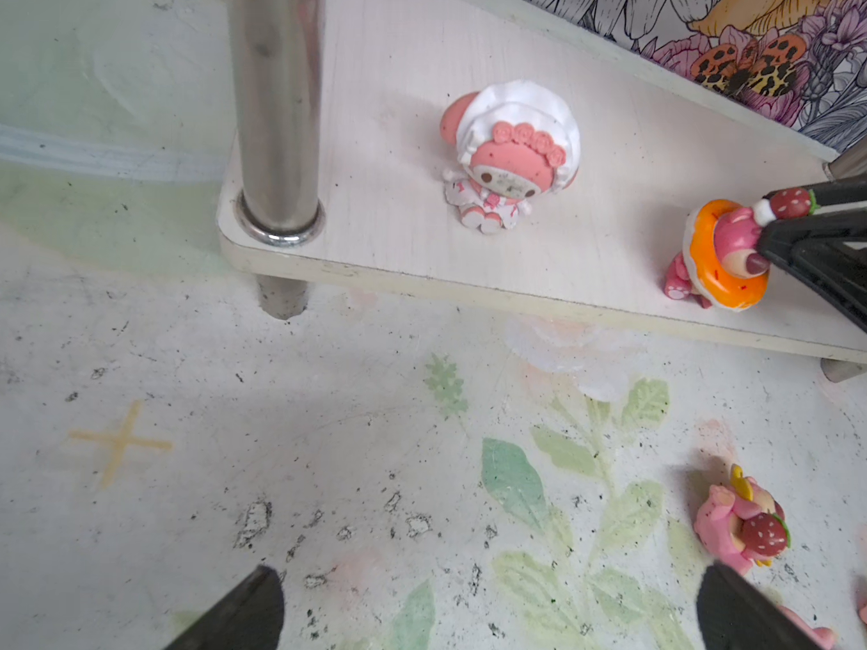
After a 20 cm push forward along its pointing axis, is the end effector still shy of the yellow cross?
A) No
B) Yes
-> A)
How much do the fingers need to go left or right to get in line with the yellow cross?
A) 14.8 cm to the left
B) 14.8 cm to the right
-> A)
